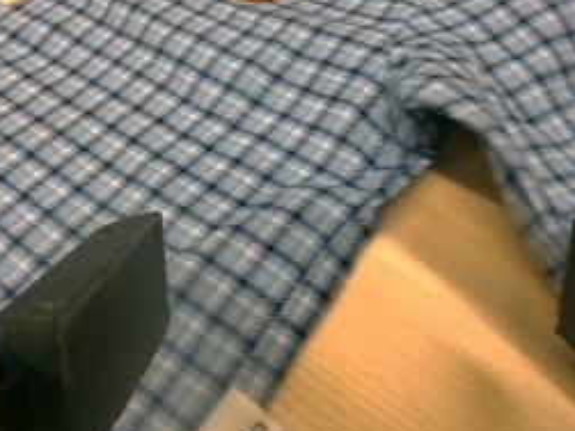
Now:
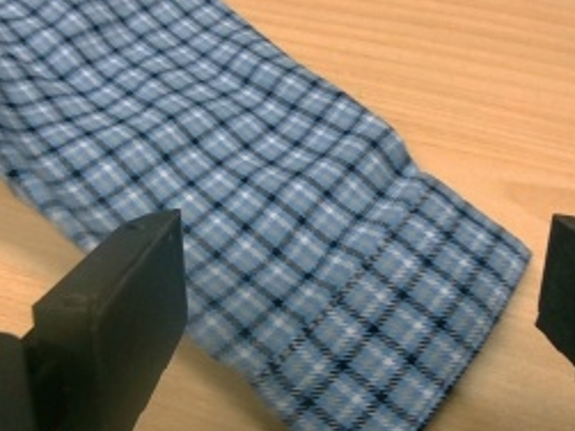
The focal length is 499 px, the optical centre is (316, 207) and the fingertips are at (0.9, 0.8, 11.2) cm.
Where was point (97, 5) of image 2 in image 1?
[565, 43]
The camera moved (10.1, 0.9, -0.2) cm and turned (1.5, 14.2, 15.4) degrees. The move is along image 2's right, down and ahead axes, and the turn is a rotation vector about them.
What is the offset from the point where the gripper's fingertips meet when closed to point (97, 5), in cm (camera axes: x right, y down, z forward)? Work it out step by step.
Match in image 1: (565, 43)
Lens distortion: small
Corrected for the turn = (565, 43) rotated by (-1.5, -14.2, -15.4) degrees = (380, 29)
Shift in x = 380 - 97 = 283 px
Pixels from centre = 380 - 316 = 64 px
Depth = (focal length * move right - pixels from centre * move ahead) / shift = (499 * 10.1 - 64 * (-0.2)) / 283 = (5039.9 - (-12.8)) / 283 = 5052.7 / 283 = 17.9 cm
Right of the camera = (x - centre x) * depth / focal length = (97 - 316) * 17.9 / 499 = -7.9 cm
Down from the camera = (y - centre y) * depth / focal length = (5 - 207) * 17.9 / 499 = -7.2 cm
Offset = (right, down, depth) - fingertips = (-7.9, -7.2, 17.9) - (0.9, 0.8, 11.2) = (-8.8, -8.0, 6.7) cm
Between the fingers? no
